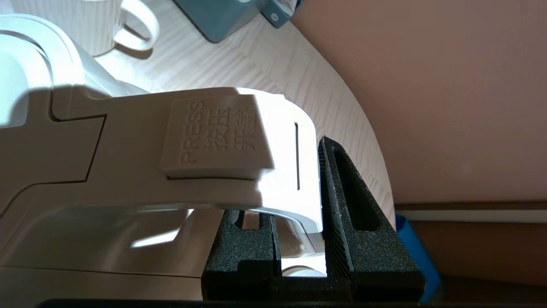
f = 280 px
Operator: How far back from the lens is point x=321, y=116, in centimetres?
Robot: 45.7 centimetres
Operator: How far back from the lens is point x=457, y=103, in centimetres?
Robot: 47.3 centimetres
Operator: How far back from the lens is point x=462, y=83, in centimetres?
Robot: 44.1 centimetres
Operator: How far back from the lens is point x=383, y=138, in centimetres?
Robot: 61.6 centimetres
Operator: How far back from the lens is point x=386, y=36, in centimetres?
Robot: 42.9 centimetres
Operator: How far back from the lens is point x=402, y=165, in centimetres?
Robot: 67.0 centimetres
